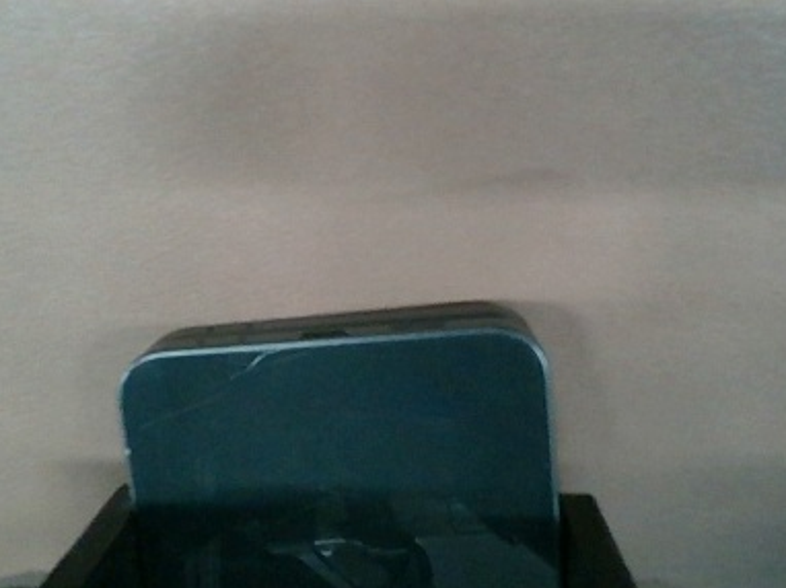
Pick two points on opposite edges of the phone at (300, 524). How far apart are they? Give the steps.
Real span: about 7.2 cm
Opposite edges: (140, 536), (557, 506)
Span in pixels = sqrt((557 - 140)^2 + (536 - 506)^2) = 418 px
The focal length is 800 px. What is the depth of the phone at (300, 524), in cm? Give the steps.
Depth = focal length * real span / span in pixels = 800 * 7.2 / 418 = 13.8 cm
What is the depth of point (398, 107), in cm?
13.5
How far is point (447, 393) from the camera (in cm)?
13.1
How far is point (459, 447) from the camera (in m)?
0.132
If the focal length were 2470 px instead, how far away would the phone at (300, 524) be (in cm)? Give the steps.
Depth = focal length * real span / span in pixels = 2470 * 7.2 / 418 = 42.5 cm
